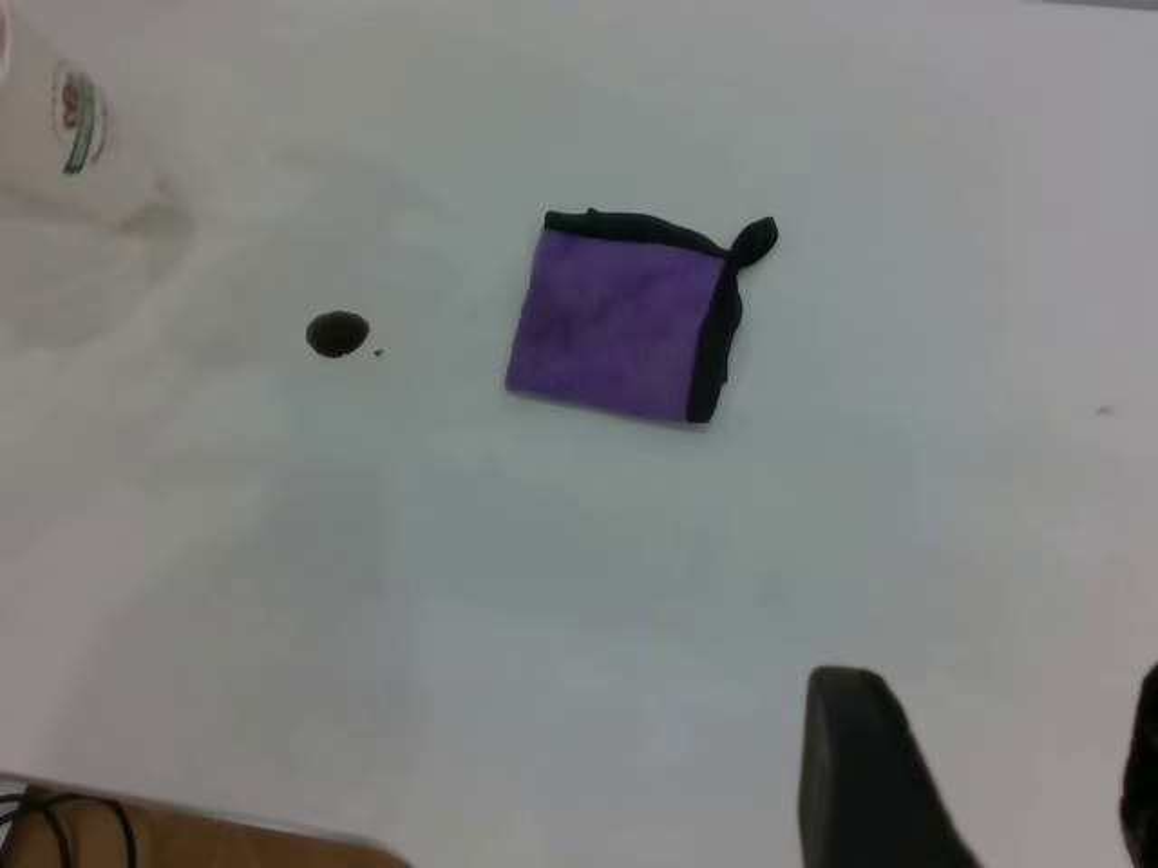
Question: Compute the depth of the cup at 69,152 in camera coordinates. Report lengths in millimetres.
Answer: 539 millimetres.

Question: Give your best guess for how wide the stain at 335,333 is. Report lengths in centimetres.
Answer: 3.4 centimetres.

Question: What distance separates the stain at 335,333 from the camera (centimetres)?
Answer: 59.8 centimetres.

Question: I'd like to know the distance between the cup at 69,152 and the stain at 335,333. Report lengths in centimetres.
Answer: 15.3 centimetres.

